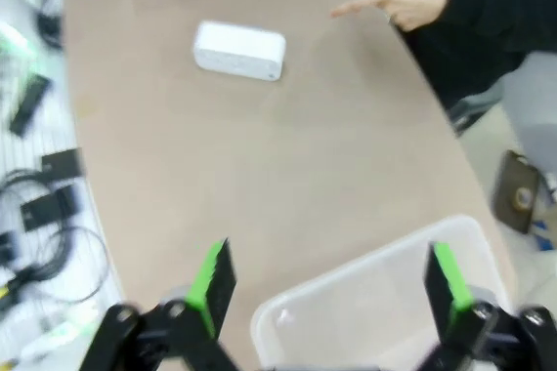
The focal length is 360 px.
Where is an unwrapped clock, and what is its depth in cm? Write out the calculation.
Pixel: (239, 51)
Edge pixels: (193, 42), (283, 58)
Apparent size = √((283 - 193)² + (58 - 42)²) = 91 px
True size ≈ 13.7 cm
Depth = focal length × true size / apparent size = 360 × 13.7 / 91 = 54.2 cm
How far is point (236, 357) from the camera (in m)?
0.438
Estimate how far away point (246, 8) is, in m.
0.611
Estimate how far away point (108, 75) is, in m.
0.528
